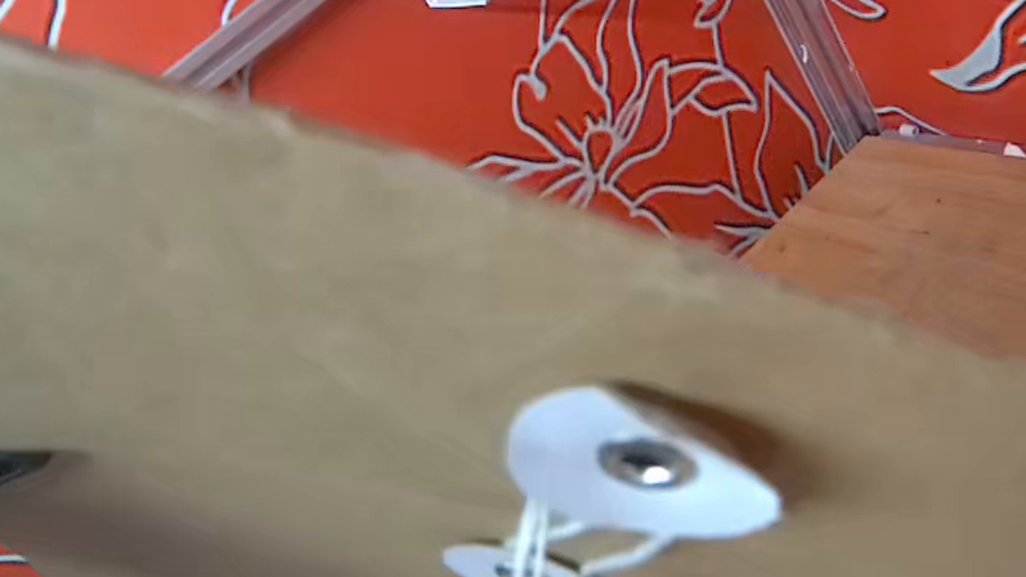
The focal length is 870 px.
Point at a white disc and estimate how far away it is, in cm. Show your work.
Location: (603, 454)
Opposite edges: (513, 425), (771, 523)
Apparent size = √((771 − 513)² + (523 − 425)²) = 276 px
Physical size ≈ 2.4 cm
Distance = focal length × physical size ÷ apparent size = 870 × 2.4 ÷ 276 = 7.6 cm
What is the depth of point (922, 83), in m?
0.797
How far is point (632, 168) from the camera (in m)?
0.832
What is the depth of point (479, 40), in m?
0.758
